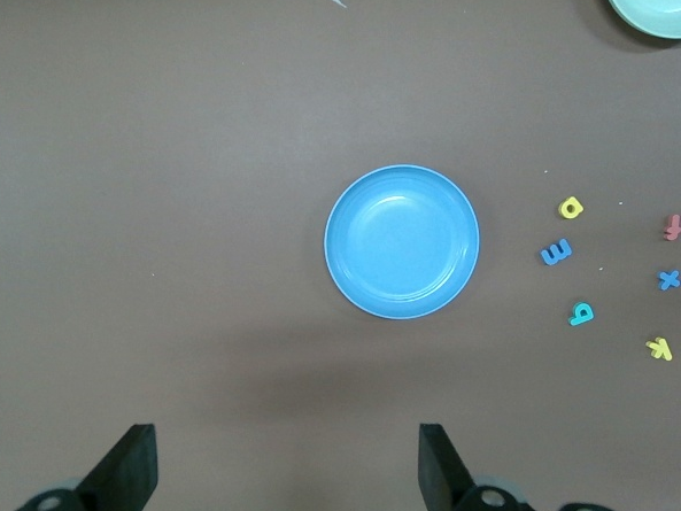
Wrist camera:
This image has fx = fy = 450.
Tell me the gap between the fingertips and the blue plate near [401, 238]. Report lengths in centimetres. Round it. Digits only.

45

